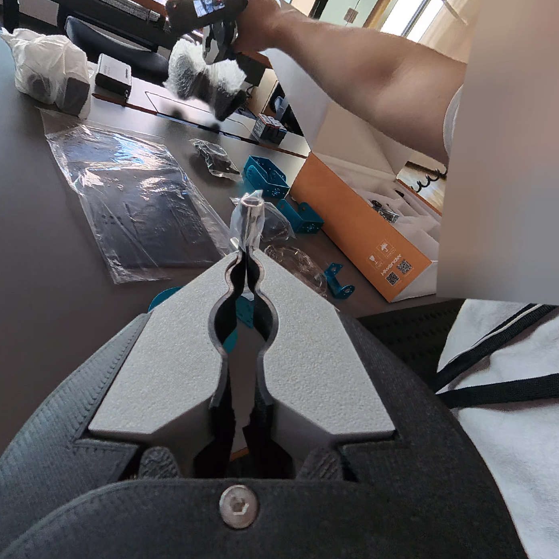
What's farther from the viewpoint: the point at (1, 293) or the point at (341, 336)?

the point at (1, 293)

Check whether the distance from the camera to the point at (268, 535) is below 0.027 m.

no

Report the point-to-point distance between the point at (268, 535) and the point at (1, 293).

0.264 m

Where along the depth axis is the point at (72, 146), counting from the camera?

0.379 m

